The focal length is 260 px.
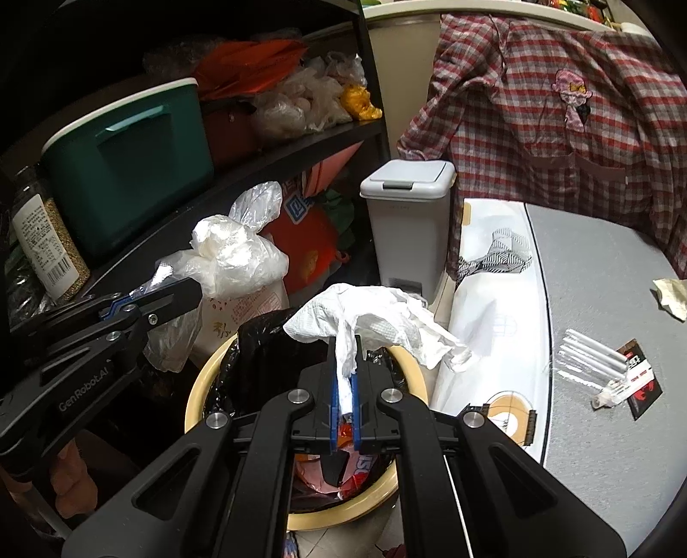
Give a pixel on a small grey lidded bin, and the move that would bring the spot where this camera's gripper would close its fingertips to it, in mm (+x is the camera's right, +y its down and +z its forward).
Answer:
(406, 206), offset (130, -194, 398)

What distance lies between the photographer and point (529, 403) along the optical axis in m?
0.170

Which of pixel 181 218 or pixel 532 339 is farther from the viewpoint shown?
pixel 181 218

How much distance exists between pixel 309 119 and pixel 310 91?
0.114 metres

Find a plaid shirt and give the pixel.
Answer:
(558, 107)

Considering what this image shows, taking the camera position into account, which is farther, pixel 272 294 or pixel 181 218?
pixel 272 294

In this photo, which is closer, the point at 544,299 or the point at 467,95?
the point at 544,299

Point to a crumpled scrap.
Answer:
(672, 294)

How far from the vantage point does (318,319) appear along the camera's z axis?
133 mm

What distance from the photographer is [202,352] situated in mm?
343

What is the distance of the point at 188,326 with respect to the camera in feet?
0.439

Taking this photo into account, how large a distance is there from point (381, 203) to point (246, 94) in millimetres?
356

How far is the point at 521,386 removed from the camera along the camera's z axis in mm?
185

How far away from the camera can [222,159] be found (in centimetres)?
39.0

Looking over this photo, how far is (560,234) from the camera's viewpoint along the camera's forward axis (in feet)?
1.115

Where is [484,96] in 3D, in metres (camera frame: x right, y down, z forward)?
(0.337, -0.446, 0.449)

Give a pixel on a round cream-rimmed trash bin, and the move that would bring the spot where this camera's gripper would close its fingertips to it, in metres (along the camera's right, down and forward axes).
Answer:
(202, 382), offset (-0.180, 0.091, 0.153)

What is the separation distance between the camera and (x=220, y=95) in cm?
30.9

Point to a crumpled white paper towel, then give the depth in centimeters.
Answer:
(369, 322), 12.9 centimeters

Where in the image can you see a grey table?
(601,266)

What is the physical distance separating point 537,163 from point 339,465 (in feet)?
2.504

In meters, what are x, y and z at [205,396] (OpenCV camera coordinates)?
(-0.172, 0.143, 0.274)

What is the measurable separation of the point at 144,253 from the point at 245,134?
33.0 cm
